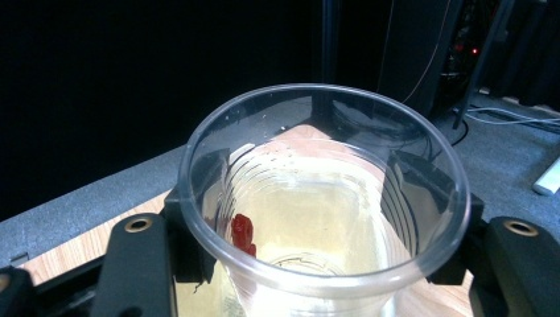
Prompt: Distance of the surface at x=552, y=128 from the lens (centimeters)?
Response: It's 147.6 cm away.

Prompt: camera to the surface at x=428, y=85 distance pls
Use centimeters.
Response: Roughly 129.5 cm.

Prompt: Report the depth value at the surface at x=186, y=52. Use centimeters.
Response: Roughly 113.0 cm from the viewpoint.

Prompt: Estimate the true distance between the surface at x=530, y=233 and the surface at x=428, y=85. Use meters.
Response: That's roughly 1.424 m.

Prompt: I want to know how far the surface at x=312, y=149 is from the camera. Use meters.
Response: 0.143 m.

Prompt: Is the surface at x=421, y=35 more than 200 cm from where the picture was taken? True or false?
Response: false

